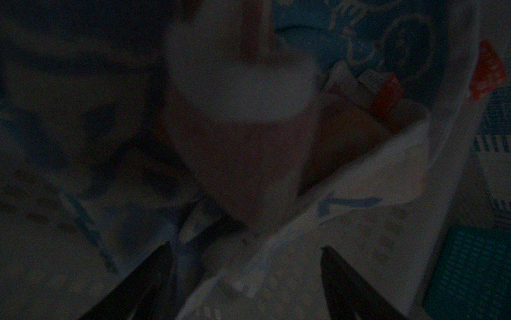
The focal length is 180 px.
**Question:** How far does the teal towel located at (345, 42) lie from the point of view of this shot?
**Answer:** 0.127 meters

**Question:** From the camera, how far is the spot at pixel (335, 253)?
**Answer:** 0.086 meters

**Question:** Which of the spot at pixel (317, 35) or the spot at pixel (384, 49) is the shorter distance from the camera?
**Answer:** the spot at pixel (317, 35)

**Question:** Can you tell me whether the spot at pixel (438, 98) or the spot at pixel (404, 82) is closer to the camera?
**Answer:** the spot at pixel (438, 98)

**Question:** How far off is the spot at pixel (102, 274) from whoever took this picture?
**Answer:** 0.132 meters

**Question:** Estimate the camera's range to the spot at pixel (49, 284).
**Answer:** 0.119 meters

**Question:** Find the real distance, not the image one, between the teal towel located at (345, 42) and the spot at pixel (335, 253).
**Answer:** 0.130 meters

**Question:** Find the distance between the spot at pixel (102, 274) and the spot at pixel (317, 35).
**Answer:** 0.217 meters

